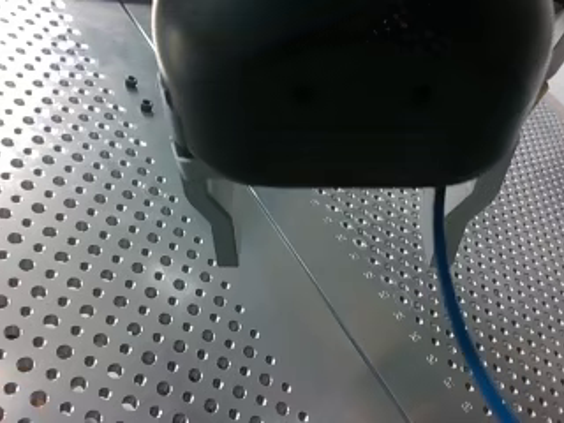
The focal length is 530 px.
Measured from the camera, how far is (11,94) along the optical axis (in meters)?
0.400

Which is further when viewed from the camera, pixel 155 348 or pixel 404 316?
pixel 404 316

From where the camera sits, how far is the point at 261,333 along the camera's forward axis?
0.349 metres

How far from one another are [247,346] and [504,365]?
222 millimetres

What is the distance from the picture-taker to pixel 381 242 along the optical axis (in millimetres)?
464

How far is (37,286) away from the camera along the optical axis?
0.309 metres

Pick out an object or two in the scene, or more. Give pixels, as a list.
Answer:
- cable (453, 325)

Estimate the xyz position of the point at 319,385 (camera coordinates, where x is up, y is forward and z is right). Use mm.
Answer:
(-112, 342, 24)

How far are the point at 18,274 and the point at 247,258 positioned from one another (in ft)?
0.485

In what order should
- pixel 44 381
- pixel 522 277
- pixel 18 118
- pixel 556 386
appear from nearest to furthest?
pixel 44 381, pixel 18 118, pixel 556 386, pixel 522 277

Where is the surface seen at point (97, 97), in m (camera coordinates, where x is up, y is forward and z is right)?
(0.091, 0.439, -0.148)

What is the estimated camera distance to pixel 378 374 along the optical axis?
367mm

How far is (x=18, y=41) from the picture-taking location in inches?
17.44

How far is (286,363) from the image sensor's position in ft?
1.120

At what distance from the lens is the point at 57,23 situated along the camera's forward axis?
48.0 centimetres

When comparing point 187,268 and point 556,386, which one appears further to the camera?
point 556,386

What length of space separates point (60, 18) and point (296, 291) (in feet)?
1.066

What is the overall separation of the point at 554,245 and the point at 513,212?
0.056 m
